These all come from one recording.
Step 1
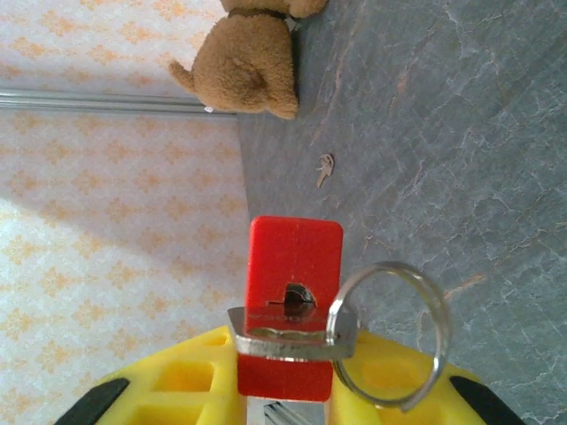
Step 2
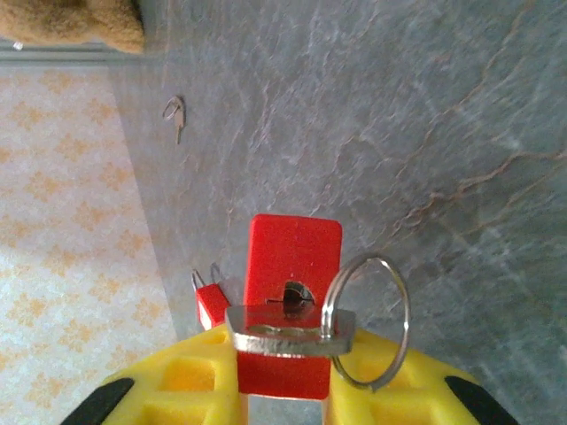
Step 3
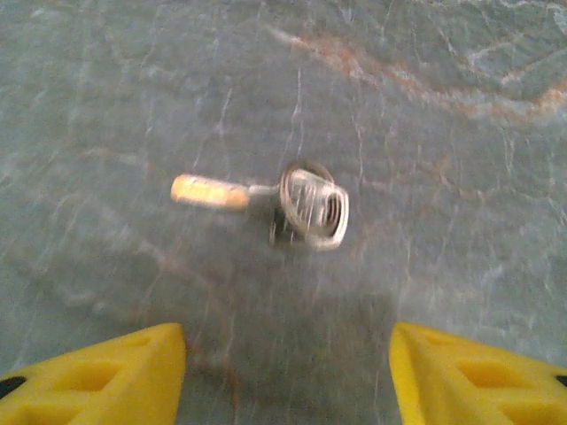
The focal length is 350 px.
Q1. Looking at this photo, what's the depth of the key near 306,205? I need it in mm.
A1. 106 millimetres.

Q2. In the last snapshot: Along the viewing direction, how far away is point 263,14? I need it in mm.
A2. 111 millimetres.

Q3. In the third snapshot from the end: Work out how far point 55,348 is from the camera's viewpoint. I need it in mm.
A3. 661 millimetres.

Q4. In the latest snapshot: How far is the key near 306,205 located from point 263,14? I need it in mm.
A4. 64 millimetres.

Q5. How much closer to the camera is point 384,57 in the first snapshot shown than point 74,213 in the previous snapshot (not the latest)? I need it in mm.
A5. 345 millimetres.

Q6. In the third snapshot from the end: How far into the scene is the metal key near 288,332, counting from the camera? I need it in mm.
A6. 63 millimetres.

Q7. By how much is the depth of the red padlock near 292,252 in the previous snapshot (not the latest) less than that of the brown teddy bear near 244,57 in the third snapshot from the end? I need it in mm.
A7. 364 millimetres.

